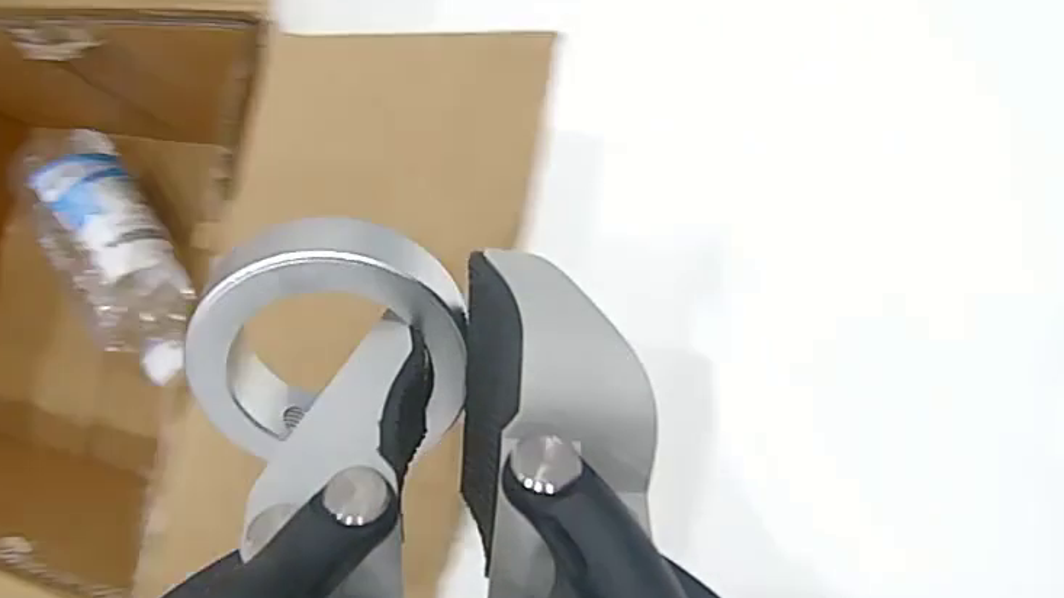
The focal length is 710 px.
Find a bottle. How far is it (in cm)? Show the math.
Pixel: (99, 235)
Edges: (68, 284), (164, 227)
Apparent size = sqrt((164 - 68)^2 + (284 - 227)^2) = 112 px
Physical size: about 7.0 cm
Depth = focal length * physical size / apparent size = 710 * 7.0 / 112 = 44.4 cm
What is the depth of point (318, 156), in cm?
26.3
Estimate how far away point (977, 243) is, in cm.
33.9
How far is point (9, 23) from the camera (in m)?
0.317
